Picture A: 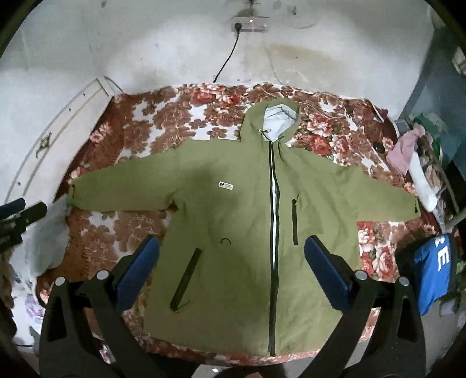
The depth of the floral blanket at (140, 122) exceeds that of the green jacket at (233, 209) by 9.3 inches.
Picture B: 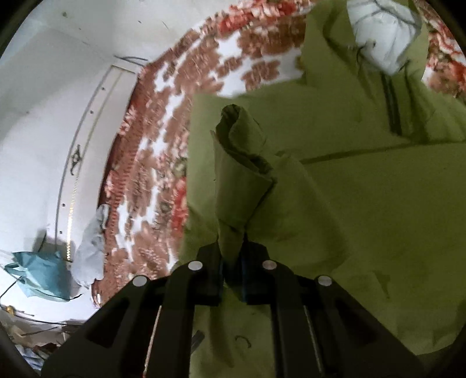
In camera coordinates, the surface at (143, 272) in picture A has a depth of 3.3 inches.
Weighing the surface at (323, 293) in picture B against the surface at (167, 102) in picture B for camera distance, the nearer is the surface at (323, 293) in picture B.
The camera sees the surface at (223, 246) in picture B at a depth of 3.4 inches.
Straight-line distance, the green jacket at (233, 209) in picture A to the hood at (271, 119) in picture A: 18.8 inches.
